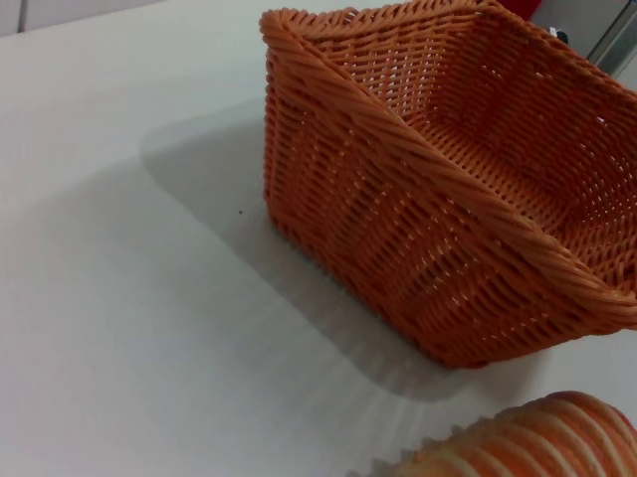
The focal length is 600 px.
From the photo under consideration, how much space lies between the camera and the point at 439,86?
459 millimetres

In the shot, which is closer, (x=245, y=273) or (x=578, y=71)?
(x=245, y=273)

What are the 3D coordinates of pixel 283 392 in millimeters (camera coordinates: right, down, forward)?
(-12, 61, 245)

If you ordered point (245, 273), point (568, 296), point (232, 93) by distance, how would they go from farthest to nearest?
point (232, 93) > point (245, 273) > point (568, 296)

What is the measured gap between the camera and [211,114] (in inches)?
14.60

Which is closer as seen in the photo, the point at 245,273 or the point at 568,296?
the point at 568,296

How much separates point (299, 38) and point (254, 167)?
113mm

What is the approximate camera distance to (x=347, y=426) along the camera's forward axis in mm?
246

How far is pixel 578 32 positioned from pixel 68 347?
343.4 cm

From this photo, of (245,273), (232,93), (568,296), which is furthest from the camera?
(232,93)

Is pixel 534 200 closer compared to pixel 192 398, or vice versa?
pixel 192 398

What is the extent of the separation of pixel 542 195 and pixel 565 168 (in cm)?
2.6

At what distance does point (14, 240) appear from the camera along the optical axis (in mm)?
246

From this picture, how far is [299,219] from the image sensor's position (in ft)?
0.964

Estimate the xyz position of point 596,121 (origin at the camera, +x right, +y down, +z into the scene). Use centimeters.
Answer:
(20.0, -8.4, 43.0)

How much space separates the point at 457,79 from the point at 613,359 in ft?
0.748

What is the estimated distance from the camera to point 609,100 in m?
0.424

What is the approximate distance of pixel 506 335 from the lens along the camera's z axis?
24.6 centimetres

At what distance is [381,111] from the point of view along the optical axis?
0.228 m

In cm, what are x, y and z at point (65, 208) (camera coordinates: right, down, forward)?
(-10.8, -1.5, 26.9)

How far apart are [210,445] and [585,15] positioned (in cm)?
341.9

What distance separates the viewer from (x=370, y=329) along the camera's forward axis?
0.958ft

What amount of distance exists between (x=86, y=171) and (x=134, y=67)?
111 mm
